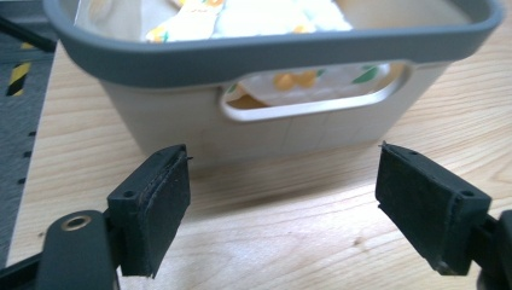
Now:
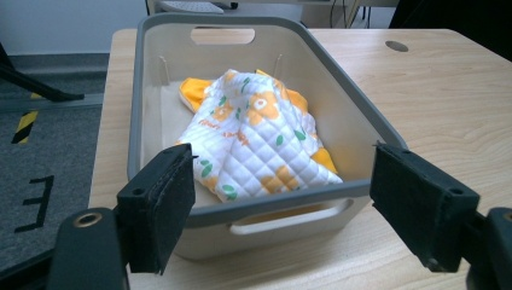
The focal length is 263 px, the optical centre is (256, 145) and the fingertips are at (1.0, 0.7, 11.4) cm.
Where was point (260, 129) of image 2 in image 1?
out of view
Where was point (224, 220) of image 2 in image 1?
[208, 78]
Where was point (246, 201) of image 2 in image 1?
[243, 39]
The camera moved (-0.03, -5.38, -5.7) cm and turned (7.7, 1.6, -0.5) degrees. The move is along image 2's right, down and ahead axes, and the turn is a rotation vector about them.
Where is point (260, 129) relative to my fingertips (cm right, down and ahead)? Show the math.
In image 1: out of view, so can't triangulate
Estimated depth ≈ 18.6 cm
Right of the camera = (x - centre x) * depth / focal length = (260 - 256) * 18.6 / 263 = 0.3 cm
Down from the camera = (y - centre y) * depth / focal length = (129 - 145) * 18.6 / 263 = -1.1 cm
From the fingertips = (right, down, depth) - fingertips = (0.3, -1.1, 18.6) - (1.0, 0.7, 11.4) = (-0.7, -1.8, 7.2) cm
Between the fingers? no
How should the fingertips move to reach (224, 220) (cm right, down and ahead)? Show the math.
In image 1: (208, 78)
Lens distortion: small
Corrected for the turn = (208, 78) rotated by (-7.7, -1.6, 0.5) degrees = (202, 114)
Disparity in y = 114 - 220 = -106 px
Pixels from centre = 114 - 145 = -31 px
Depth = (focal length * move down - pixels from centre * move ahead) / disparity = (263 * (-5.38) - (-31) * (-5.7)) / (-106) = (-1414.94 - 176.7) / (-106) = -1591.64 / (-106) = 15.0 cm
Right of the camera = (x - centre x) * depth / focal length = (224 - 256) * 15.0 / 263 = -1.8 cm
Down from the camera = (y - centre y) * depth / focal length = (220 - 145) * 15.0 / 263 = 4.3 cm
From the fingertips = (right, down, depth) - fingertips = (-1.8, 4.3, 15.0) - (1.0, 0.7, 11.4) = (-2.8, 3.6, 3.6) cm
Between the fingers? no
